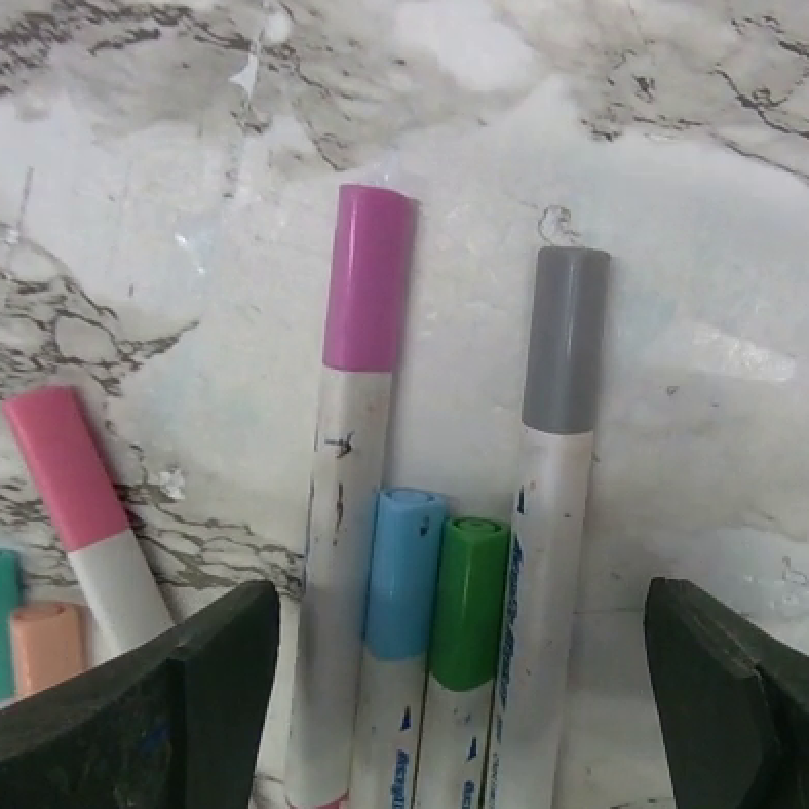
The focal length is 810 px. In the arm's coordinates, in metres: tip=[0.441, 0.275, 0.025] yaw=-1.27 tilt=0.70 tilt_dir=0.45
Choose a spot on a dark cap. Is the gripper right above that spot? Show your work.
Dark cap: at (561, 391)
Spot straight below the gripper: (461, 595)
Error right in the picture ≈ 0.018 m
Error up in the picture ≈ 0.038 m
Picture right, in the arm's axes = (cos(yaw), sin(yaw)) = (cos(-1.27), sin(-1.27)) = (0.296, -0.955)
Picture up, in the arm's axes = (-sin(yaw), cos(yaw)) = (0.955, 0.296)
Move = error right * picture right + error up * picture up = 0.018 * (0.296, -0.955) + 0.038 * (0.955, 0.296) = (0.042, -0.006) m
Goal = tip + move = (0.441, 0.275) + (0.042, -0.006) = (0.483, 0.269) m
Distance to move = sqrt(0.042^2 + (-0.006)^2) = 0.042 m
Lined up (within 0.02 m)? 0.042 >= 0.02, so no
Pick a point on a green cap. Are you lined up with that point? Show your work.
Green cap: at (475, 549)
Spot straight below the gripper: (461, 595)
Error right in the picture ≈ 0.003 m
Error up in the picture ≈ 0.010 m
Picture right, in the arm's axes = (cos(yaw), sin(yaw)) = (cos(-1.27), sin(-1.27)) = (0.296, -0.955)
Picture up, in the arm's axes = (-sin(yaw), cos(yaw)) = (0.955, 0.296)
Move = error right * picture right + error up * picture up = 0.003 * (0.296, -0.955) + 0.010 * (0.955, 0.296) = (0.010, 0.000) m
Goal = tip + move = (0.441, 0.275) + (0.010, 0.000) = (0.451, 0.275) m
Distance to move = sqrt(0.010^2 + 0.000^2) = 0.010 m
Lined up (within 0.02 m)? 0.010 < 0.02, so yes
